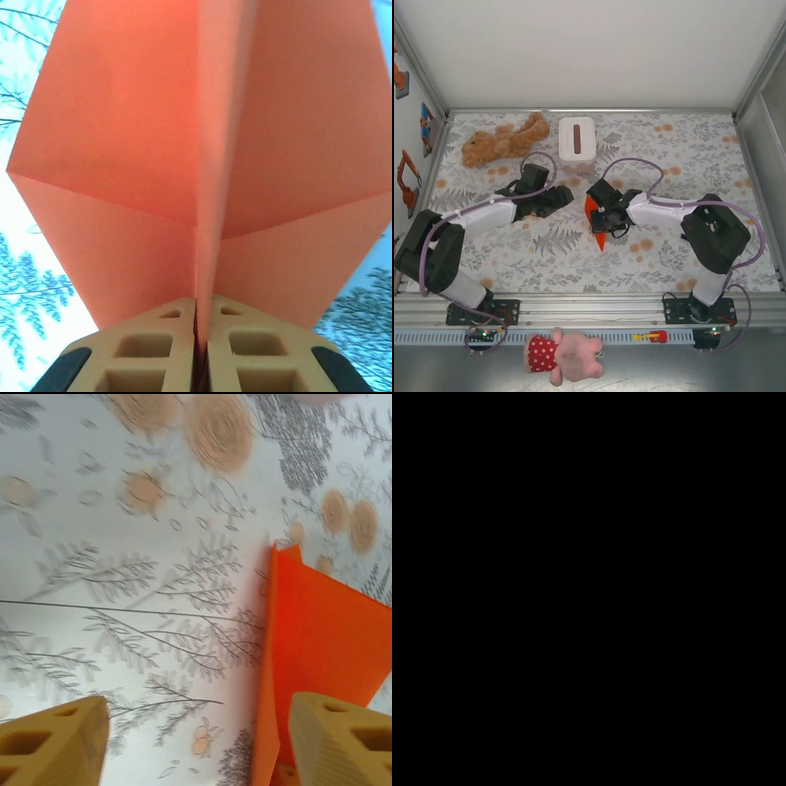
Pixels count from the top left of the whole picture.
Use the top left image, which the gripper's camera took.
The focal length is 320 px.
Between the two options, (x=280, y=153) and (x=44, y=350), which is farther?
(x=44, y=350)

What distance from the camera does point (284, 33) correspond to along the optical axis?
3.17 inches

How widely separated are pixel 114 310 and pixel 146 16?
0.090 metres

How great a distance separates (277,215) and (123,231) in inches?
1.77

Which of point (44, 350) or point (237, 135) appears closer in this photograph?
point (237, 135)

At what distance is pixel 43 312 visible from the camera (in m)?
0.126

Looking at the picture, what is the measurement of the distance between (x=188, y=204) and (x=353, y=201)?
0.147 ft

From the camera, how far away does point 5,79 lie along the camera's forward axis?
0.110 metres

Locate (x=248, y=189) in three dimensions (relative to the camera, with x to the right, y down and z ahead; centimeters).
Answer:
(1.4, -0.2, 8.8)

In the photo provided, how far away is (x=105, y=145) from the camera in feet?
0.310

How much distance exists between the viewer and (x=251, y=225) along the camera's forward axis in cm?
8.9

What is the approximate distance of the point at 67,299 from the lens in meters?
0.122

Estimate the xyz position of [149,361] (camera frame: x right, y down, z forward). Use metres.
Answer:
(-0.009, 0.031, 0.060)

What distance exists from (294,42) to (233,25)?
0.053 ft

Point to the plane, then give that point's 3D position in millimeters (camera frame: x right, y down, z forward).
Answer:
[124,147], at (-21, -14, 93)

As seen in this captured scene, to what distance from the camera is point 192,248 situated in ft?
0.313

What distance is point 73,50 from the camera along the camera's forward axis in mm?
94
